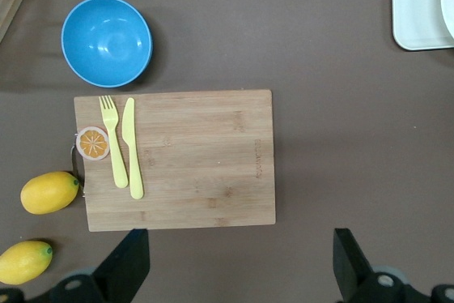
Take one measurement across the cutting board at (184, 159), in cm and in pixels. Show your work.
Actual span ≈ 32.2 cm
Edge pixels: (84, 163), (272, 157)
Span in the image = √((272 − 84)² + (163 − 157)²) = 188 px
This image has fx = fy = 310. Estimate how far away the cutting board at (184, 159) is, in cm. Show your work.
Distance = focal length × actual span / span in the image = 310 × 32.2 / 188 = 53.1 cm
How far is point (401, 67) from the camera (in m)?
0.541
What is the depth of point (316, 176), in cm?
55.9
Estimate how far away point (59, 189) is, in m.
0.506
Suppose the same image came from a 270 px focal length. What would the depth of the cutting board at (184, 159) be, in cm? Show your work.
Distance = focal length × actual span / span in the image = 270 × 32.2 / 188 = 46.2 cm
